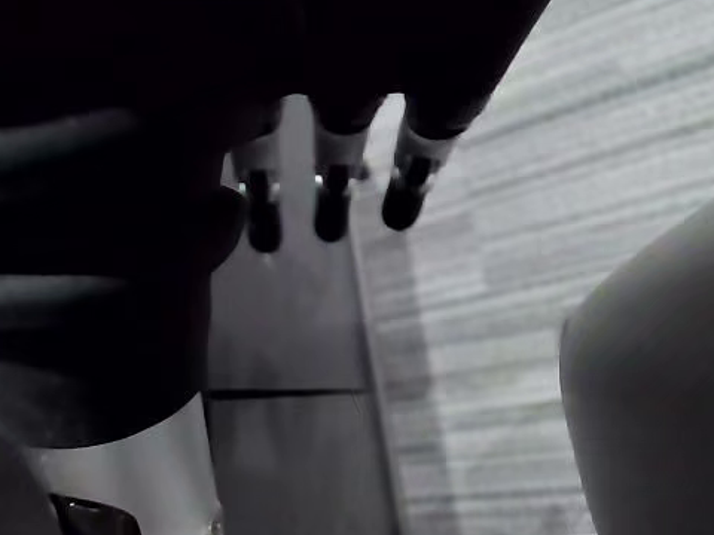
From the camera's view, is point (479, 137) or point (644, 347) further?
point (479, 137)

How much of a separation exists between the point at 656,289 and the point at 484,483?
1.467ft

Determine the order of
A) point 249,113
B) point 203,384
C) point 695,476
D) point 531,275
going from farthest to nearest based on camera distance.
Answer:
point 531,275 > point 695,476 > point 203,384 > point 249,113

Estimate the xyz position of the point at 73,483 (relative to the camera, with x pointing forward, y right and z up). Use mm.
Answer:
(73, -49, -37)

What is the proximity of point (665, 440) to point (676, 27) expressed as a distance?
0.605m

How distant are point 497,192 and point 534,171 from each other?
0.160 ft

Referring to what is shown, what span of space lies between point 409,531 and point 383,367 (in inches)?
8.48

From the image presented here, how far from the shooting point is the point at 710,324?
0.503 feet

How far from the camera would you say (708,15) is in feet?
1.868

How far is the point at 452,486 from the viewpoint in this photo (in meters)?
0.554

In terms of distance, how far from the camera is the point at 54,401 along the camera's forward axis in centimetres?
6.4

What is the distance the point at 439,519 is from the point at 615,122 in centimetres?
53.0

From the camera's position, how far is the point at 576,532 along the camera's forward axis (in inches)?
19.40

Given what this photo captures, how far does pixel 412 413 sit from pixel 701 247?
47.3 centimetres

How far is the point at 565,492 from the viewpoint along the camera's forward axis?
0.504 meters

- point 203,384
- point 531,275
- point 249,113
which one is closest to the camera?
point 249,113

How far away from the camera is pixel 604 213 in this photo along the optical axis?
1.807 feet

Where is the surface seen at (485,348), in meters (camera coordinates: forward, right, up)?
(0.570, 0.162, -0.102)

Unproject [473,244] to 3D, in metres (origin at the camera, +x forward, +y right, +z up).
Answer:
(0.602, 0.152, 0.029)

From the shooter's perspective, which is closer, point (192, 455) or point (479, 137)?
point (192, 455)

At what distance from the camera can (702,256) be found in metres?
0.164

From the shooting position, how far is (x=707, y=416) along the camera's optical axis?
14.8 cm

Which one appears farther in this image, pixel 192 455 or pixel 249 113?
pixel 192 455
